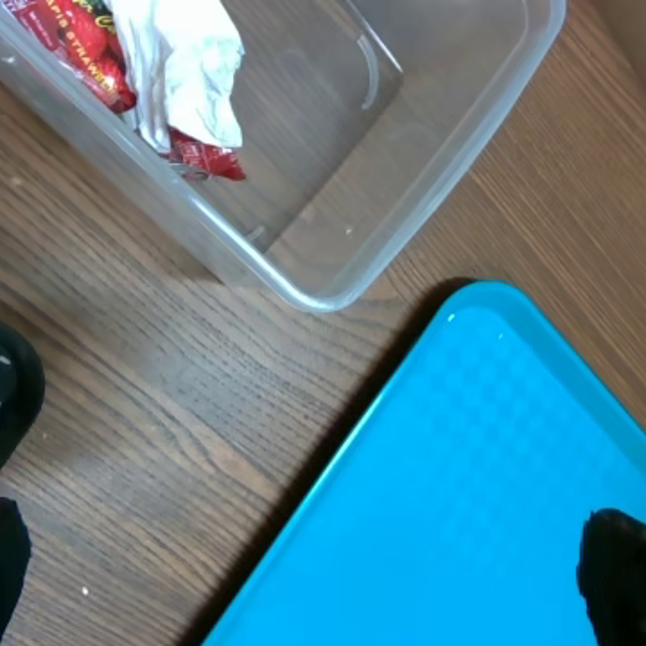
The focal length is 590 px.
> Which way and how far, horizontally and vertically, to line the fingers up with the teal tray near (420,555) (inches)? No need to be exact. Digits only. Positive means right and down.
3, 8
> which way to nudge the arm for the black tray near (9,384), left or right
left
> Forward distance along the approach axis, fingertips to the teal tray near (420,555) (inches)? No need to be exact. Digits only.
7
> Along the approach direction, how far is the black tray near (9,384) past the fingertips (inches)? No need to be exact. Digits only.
5
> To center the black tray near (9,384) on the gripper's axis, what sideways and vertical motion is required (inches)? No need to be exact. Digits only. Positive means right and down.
-5, 2
